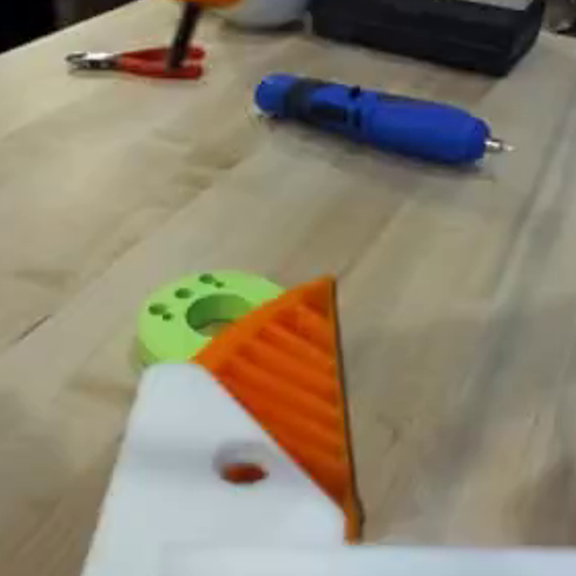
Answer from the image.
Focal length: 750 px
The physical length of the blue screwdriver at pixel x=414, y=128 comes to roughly 0.225 m.
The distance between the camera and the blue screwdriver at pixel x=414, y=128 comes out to 0.600 m.
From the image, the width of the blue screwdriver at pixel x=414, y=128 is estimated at 0.041 m.
